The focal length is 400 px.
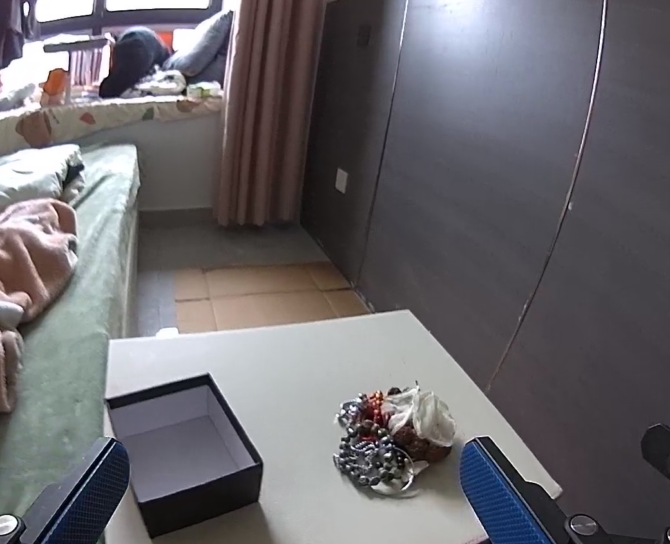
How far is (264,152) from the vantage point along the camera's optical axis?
1.707 m

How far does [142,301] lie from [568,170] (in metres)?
1.315

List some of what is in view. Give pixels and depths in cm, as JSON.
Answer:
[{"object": "open black box", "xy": [185, 456], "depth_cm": 31.2}]

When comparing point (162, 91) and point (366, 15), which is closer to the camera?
point (366, 15)

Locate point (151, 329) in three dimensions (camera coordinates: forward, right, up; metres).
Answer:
(1.141, -0.572, -0.173)

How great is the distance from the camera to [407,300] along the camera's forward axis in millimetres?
1225

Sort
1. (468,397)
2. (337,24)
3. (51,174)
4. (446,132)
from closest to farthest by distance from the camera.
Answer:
(468,397), (51,174), (446,132), (337,24)

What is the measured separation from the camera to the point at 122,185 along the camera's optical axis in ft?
3.404

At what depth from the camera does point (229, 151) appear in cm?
163.8

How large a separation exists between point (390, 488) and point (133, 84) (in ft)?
6.747

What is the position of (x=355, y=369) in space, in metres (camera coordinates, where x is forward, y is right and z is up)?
(0.475, 0.026, -0.118)

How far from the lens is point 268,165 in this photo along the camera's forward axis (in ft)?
5.748

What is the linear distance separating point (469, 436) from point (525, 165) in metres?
0.624

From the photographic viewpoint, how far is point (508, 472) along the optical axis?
8.6 centimetres

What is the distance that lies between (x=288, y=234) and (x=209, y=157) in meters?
0.543

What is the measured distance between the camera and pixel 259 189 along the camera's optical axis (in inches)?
70.15

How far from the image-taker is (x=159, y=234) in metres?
1.748

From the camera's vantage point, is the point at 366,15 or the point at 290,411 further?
the point at 366,15
